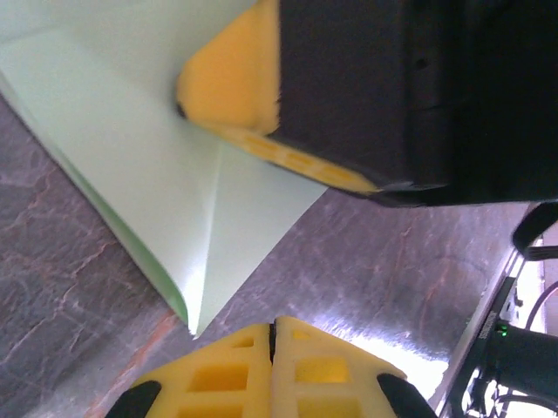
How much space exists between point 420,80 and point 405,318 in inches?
7.26

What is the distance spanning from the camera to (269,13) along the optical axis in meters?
0.082

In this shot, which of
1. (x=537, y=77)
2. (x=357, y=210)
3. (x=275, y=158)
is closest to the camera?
(x=537, y=77)

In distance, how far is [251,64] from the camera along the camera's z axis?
0.084 metres

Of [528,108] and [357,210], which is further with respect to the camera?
[357,210]

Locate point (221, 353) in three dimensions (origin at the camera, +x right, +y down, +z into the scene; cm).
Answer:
(-1.1, 3.1, 7.3)

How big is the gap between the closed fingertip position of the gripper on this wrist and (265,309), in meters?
0.045

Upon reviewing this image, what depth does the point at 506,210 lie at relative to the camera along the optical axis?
401 millimetres

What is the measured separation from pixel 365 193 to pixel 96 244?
81 mm

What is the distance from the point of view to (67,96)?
8.6 centimetres

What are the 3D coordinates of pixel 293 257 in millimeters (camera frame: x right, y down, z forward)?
(8, 21, 148)

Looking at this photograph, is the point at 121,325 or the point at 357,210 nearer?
the point at 121,325

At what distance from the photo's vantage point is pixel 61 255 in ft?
0.287

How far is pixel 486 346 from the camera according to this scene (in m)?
0.339

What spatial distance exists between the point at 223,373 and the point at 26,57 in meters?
0.086

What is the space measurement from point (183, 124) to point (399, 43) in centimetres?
6.6

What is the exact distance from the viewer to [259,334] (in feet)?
0.268

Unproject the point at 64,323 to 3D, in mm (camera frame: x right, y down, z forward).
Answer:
(-55, 30, 88)

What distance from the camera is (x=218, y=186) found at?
0.120m

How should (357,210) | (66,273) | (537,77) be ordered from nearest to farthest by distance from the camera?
(537,77) < (66,273) < (357,210)

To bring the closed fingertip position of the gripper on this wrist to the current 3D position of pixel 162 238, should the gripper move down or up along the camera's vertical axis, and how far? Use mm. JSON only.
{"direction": "up", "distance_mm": 26}

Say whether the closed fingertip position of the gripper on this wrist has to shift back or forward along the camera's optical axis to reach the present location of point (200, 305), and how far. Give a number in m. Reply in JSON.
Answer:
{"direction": "forward", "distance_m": 0.023}

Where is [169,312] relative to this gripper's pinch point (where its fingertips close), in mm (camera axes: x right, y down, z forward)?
(-35, -2, 16)

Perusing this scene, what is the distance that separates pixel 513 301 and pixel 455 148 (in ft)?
1.380

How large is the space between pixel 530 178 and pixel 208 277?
94 mm

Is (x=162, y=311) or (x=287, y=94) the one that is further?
(x=162, y=311)

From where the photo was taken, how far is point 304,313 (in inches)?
6.12
